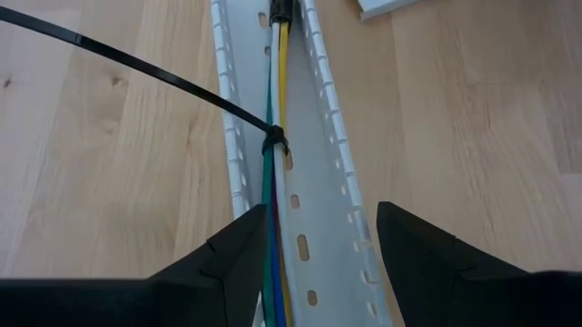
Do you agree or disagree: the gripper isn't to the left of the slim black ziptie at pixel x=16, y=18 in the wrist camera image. Agree.
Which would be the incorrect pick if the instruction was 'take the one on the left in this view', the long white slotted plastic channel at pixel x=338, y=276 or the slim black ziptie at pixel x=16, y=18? The long white slotted plastic channel.
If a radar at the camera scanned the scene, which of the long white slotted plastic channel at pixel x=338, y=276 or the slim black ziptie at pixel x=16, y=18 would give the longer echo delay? The long white slotted plastic channel.
